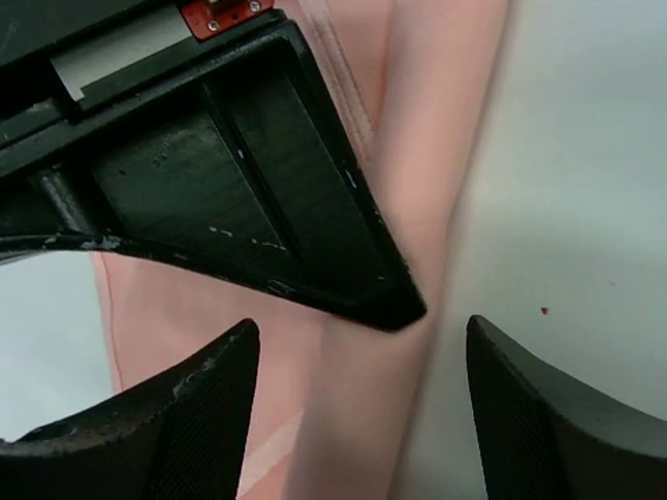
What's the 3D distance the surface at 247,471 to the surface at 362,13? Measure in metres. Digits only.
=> 0.170
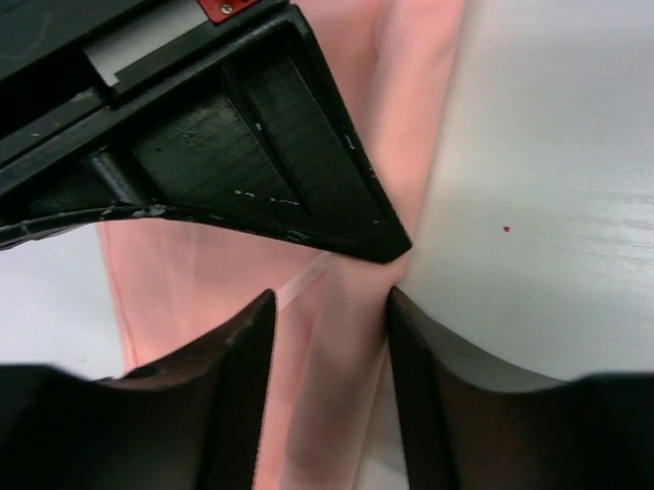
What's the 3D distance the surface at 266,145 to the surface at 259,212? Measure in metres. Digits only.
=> 0.019
